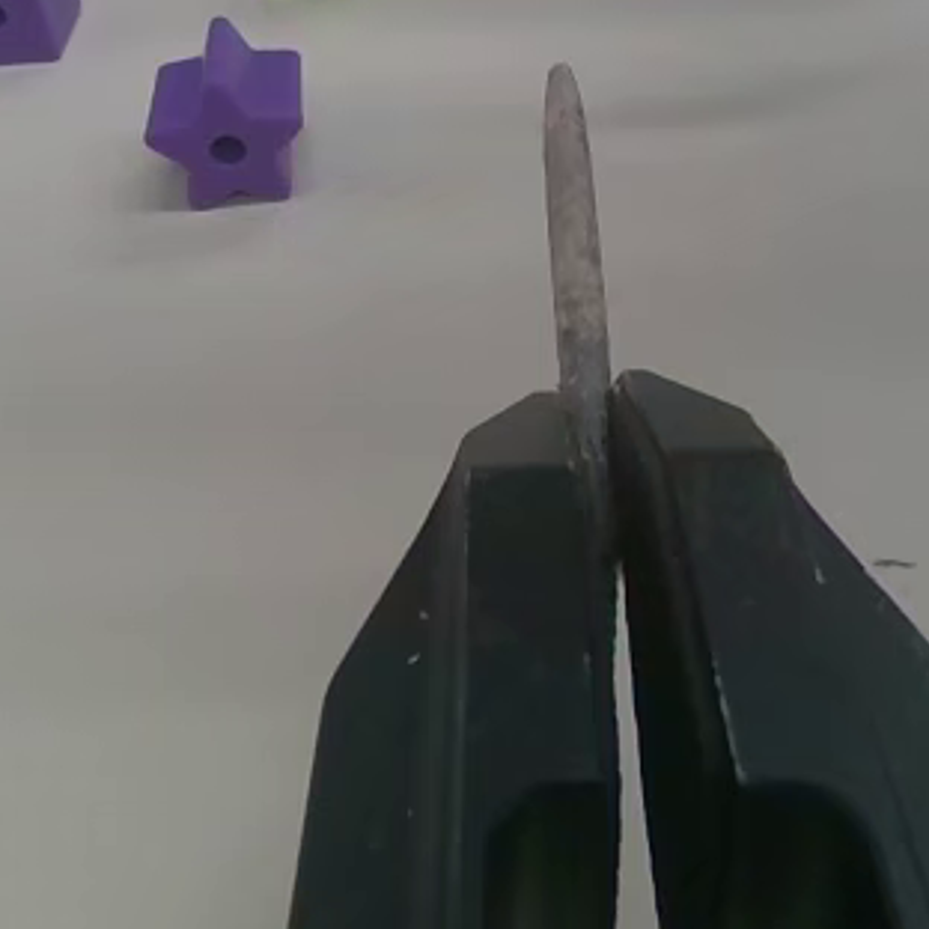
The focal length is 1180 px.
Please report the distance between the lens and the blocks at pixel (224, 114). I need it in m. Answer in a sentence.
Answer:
The blocks at pixel (224, 114) appears at a camera distance of 0.245 m.
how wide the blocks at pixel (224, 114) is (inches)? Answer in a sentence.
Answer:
The breadth of the blocks at pixel (224, 114) is about 1.3 in.
